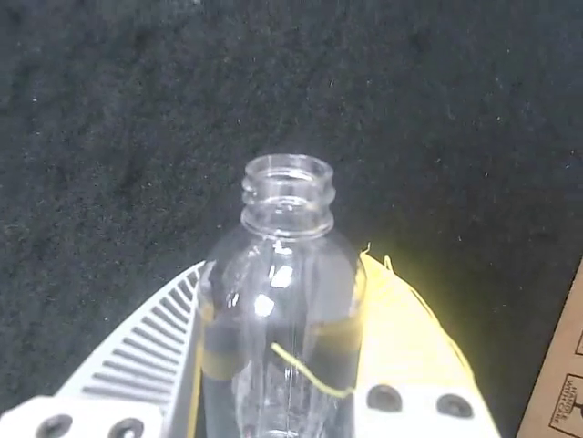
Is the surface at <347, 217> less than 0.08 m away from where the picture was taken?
no
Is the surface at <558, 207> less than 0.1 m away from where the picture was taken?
no
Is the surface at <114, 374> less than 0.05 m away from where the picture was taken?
no
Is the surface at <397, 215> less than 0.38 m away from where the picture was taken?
yes
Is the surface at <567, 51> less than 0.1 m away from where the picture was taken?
no
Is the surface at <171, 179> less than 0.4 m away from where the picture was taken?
yes
